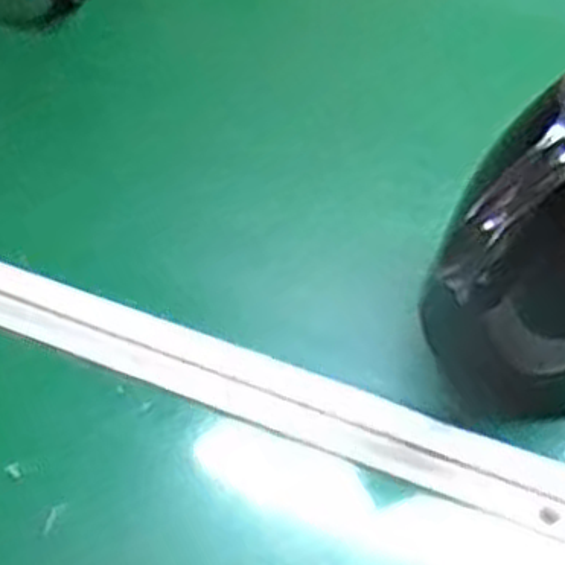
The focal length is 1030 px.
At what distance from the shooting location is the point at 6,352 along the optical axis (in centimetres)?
63.0

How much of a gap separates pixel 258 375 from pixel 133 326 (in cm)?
8.2

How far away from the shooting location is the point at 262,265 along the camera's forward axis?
2.315 ft

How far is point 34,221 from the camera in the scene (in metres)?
0.692

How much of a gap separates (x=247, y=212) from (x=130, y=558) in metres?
0.258

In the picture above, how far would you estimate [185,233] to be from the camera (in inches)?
28.05

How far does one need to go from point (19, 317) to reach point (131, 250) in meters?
0.095

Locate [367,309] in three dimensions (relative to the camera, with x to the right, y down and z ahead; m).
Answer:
(0.053, 0.016, 0.690)

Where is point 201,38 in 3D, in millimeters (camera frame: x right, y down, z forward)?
(-67, -203, 849)

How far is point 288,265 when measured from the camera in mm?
710

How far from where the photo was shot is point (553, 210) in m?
0.557

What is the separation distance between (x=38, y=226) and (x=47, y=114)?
9.3cm

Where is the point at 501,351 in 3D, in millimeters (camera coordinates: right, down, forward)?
(123, 37, 627)

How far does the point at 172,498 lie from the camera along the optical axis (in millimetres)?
594

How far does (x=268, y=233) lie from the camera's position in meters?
0.725

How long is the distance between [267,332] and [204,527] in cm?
13.7

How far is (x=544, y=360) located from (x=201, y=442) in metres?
0.202

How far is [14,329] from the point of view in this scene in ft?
2.103
